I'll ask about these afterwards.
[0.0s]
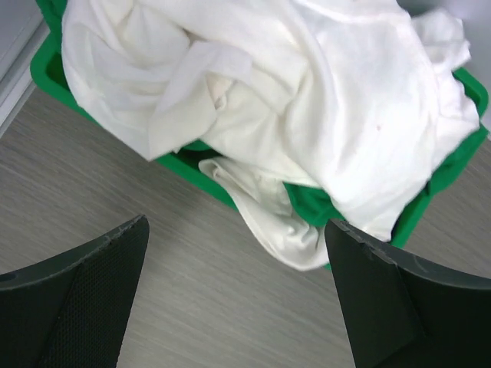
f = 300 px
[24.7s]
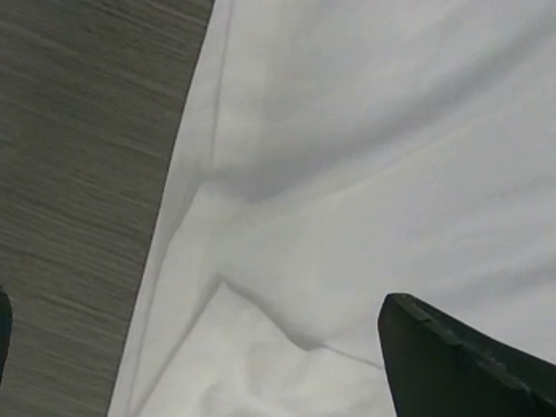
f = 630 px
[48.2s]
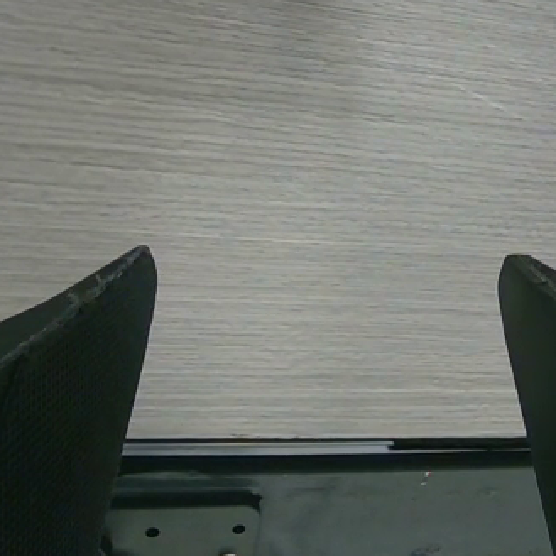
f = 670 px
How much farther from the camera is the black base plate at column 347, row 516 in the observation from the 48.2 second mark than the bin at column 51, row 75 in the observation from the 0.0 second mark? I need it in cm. 10.3
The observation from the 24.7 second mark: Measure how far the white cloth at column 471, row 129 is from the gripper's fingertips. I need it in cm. 21.2
